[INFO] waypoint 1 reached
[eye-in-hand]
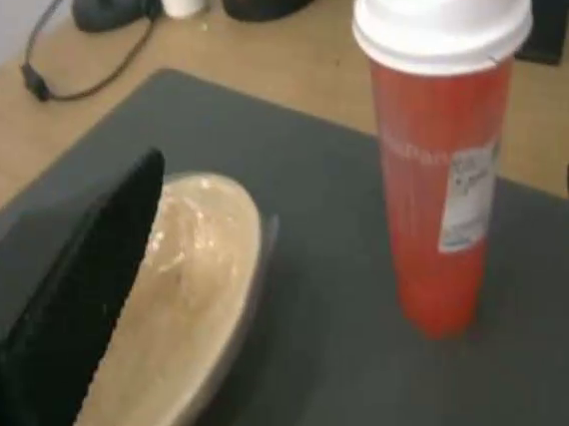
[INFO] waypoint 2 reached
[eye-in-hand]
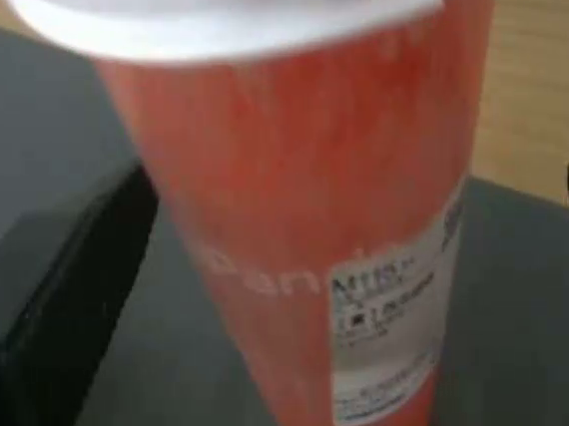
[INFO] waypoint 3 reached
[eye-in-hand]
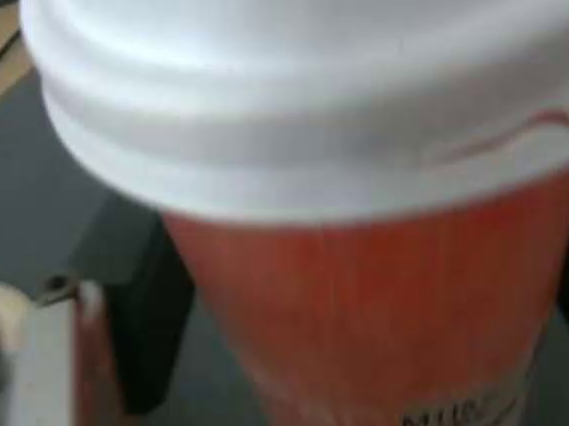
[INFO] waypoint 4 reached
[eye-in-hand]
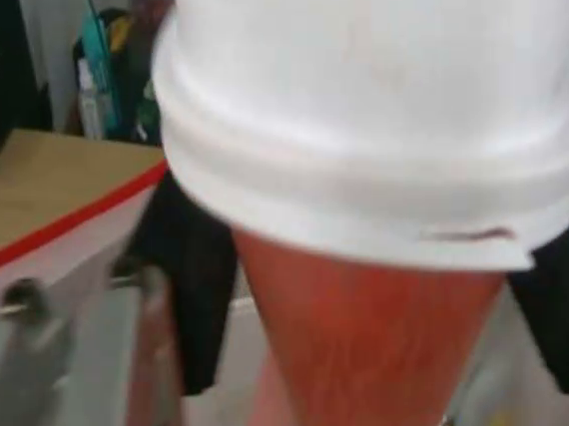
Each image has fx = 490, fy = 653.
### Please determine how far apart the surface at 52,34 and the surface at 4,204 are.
Approximately 0.446 m.

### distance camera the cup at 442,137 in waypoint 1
Approximately 0.238 m.

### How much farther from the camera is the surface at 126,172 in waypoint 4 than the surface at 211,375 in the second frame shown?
0.448 m.

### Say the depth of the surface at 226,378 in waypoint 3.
Approximately 0.228 m.

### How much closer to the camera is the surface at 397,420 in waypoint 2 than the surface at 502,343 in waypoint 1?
0.186 m.

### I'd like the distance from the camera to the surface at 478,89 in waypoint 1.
Approximately 0.221 m.

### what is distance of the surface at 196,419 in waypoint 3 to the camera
Approximately 0.221 m.

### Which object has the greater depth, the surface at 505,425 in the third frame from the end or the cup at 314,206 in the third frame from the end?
The surface at 505,425 in the third frame from the end.

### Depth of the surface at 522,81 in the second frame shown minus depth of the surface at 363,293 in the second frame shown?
Approximately 0.186 m.

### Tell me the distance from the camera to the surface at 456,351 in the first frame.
Approximately 0.323 m.

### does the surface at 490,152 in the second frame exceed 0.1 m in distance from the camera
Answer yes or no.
Yes.

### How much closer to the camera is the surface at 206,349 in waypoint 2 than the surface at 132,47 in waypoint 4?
0.845 m.

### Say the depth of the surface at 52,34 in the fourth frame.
Approximately 0.958 m.

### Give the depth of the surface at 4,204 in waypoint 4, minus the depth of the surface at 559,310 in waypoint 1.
0.289 m.

